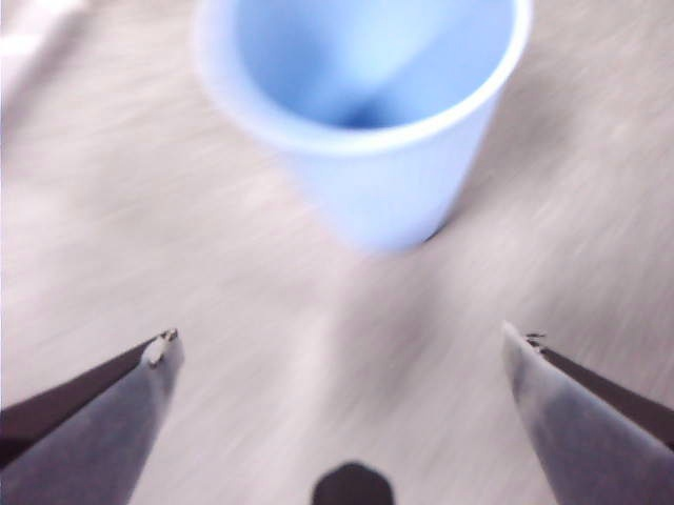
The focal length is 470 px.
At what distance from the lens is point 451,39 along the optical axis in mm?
169

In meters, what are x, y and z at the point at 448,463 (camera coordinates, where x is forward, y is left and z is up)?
(0.061, -0.013, -0.027)

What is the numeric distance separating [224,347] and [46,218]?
0.394ft

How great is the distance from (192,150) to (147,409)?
0.585ft

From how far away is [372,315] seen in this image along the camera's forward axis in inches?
8.08

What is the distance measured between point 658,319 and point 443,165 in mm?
120

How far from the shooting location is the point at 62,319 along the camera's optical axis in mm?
222

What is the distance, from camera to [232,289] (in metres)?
0.217

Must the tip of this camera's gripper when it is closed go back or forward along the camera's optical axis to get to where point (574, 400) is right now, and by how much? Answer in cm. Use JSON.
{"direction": "back", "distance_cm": 5.0}

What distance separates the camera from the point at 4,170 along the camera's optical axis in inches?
10.07

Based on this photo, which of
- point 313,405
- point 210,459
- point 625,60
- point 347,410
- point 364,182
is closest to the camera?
point 210,459

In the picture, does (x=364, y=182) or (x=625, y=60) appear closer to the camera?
(x=364, y=182)

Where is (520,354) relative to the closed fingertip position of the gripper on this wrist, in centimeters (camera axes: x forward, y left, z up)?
(-2.8, -3.9, 0.3)

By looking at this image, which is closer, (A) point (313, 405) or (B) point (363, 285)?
(A) point (313, 405)

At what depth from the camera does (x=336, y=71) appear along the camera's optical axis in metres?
0.185

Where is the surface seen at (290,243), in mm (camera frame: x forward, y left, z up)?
(222, 26, 3)

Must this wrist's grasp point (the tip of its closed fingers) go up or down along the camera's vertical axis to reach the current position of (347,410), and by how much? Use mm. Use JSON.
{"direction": "down", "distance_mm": 39}

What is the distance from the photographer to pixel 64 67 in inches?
10.89

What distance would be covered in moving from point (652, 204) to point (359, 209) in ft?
0.443

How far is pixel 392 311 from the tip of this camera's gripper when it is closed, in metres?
0.074

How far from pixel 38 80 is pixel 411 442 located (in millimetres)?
303

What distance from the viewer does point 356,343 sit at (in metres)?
0.202

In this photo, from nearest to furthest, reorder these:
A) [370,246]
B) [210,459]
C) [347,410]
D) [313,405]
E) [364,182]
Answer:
[210,459] → [313,405] → [364,182] → [347,410] → [370,246]

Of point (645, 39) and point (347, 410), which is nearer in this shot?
point (347, 410)

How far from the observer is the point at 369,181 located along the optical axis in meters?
0.144

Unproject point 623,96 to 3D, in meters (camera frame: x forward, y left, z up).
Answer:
(0.229, -0.134, 0.075)

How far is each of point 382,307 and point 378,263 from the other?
2.0cm
